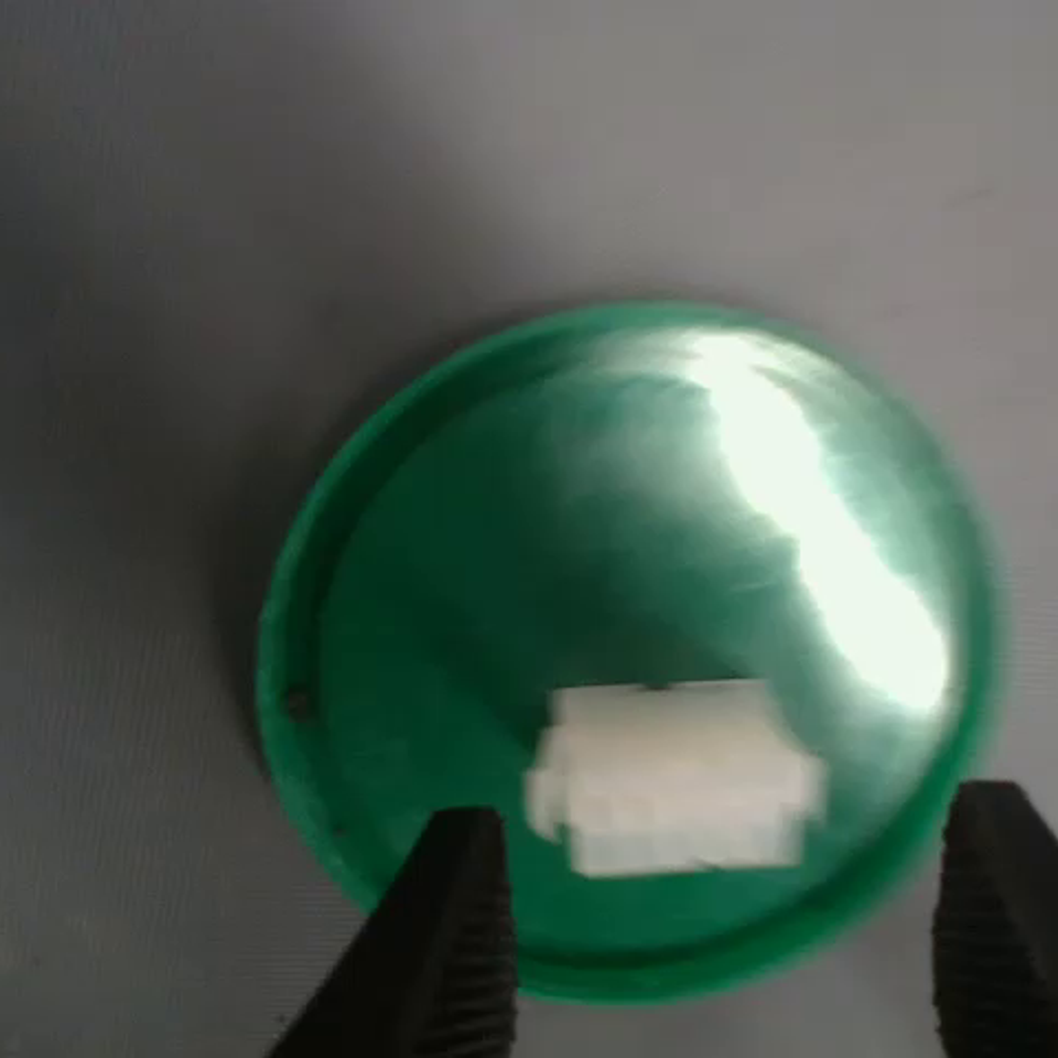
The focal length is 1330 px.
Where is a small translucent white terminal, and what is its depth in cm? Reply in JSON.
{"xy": [686, 776], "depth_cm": 14.9}
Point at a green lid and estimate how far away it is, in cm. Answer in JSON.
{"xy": [627, 494], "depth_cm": 15.9}
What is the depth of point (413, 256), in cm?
15.0
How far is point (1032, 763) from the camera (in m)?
0.179
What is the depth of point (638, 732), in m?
0.154
